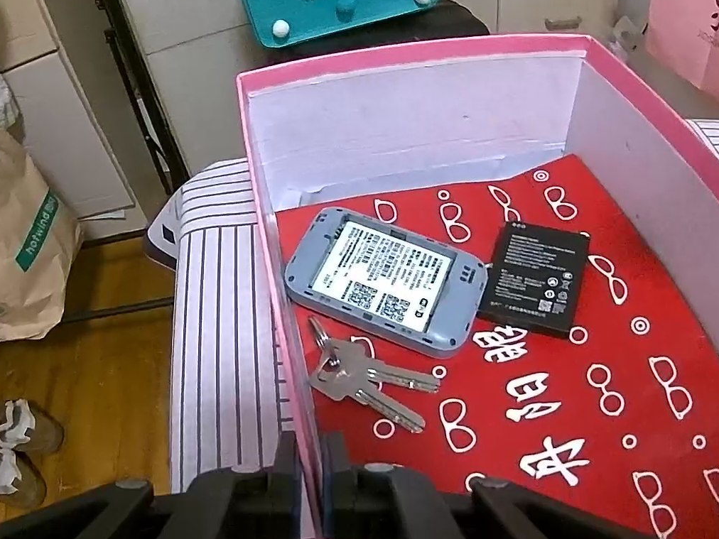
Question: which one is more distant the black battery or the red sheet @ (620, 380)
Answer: The black battery is more distant.

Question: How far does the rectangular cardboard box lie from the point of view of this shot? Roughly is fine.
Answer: Roughly 0.20 metres from the viewpoint.

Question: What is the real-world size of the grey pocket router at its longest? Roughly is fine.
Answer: Roughly 0.10 metres.

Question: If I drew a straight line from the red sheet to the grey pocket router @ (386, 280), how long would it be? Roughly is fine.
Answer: Best guess: 0.13 metres.

